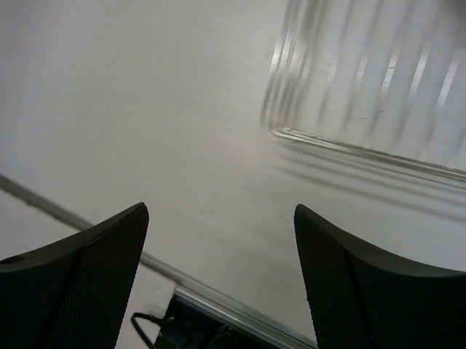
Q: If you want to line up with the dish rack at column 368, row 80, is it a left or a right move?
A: Right
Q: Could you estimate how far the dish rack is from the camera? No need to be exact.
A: 34 cm
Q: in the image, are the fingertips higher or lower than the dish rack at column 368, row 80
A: Lower
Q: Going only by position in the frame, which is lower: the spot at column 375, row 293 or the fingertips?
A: The spot at column 375, row 293
